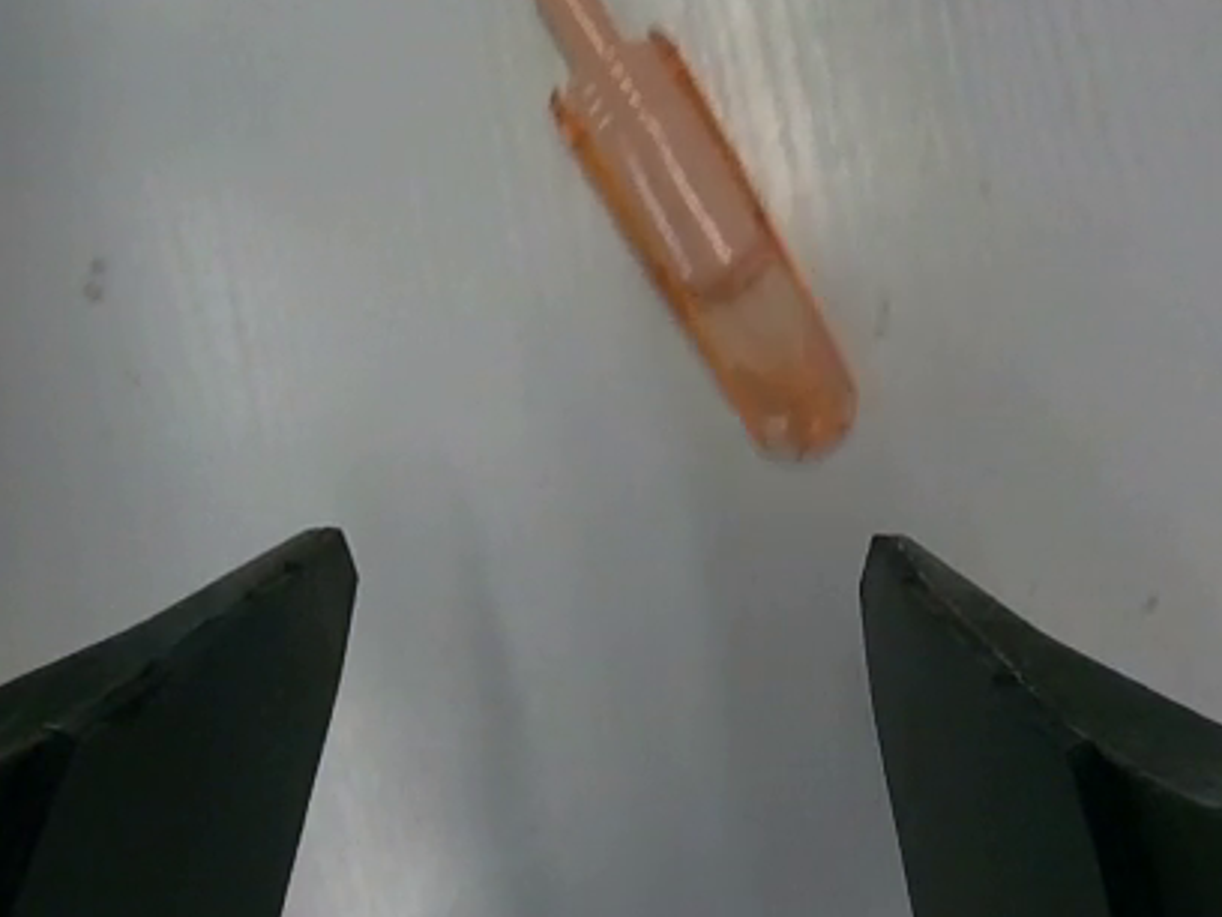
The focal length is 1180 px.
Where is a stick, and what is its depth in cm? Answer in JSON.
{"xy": [696, 214], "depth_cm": 21.9}
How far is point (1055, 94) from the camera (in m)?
0.222
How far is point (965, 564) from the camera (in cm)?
23.3
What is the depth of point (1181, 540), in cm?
22.9
